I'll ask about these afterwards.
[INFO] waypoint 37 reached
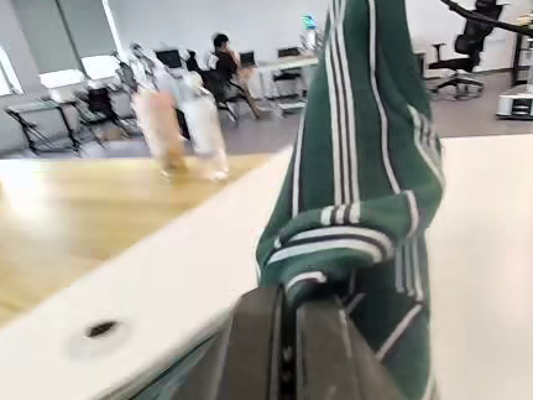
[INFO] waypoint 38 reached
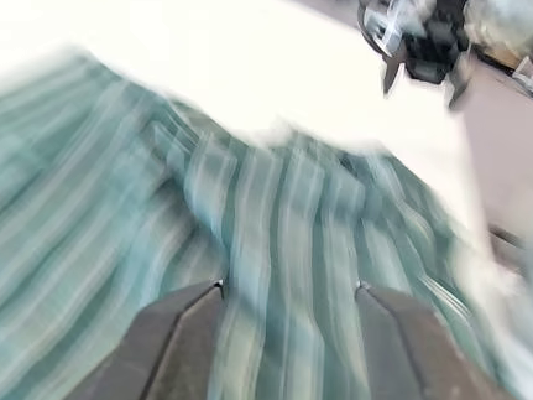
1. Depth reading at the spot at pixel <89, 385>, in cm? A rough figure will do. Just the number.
6
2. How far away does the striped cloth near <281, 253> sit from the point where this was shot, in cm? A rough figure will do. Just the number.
27
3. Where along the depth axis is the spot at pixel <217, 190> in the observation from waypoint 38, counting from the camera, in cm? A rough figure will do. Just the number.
29
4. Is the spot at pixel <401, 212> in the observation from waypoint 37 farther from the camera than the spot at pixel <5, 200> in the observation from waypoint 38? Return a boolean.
False
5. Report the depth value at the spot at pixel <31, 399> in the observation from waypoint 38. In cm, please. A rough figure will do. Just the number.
16
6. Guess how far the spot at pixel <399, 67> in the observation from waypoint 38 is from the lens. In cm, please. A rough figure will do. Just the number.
37
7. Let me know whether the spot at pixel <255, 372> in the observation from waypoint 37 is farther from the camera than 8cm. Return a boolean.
False
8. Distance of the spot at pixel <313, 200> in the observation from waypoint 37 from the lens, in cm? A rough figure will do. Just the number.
12
